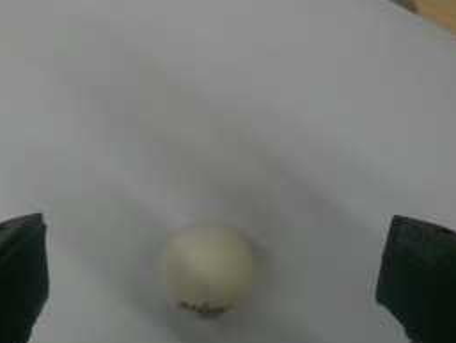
width across the small cream ball	0.038 meters.
